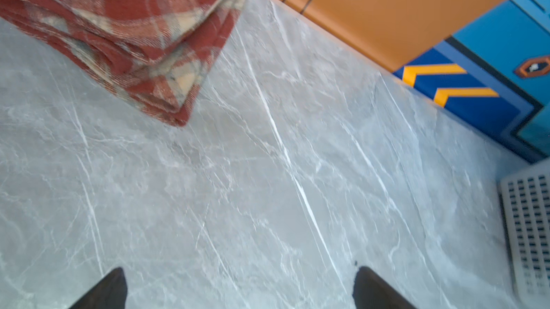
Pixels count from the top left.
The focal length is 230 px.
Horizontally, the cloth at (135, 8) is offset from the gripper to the left.
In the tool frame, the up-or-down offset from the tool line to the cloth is 3.9 inches up.
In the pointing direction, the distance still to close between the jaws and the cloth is 8.0 inches.
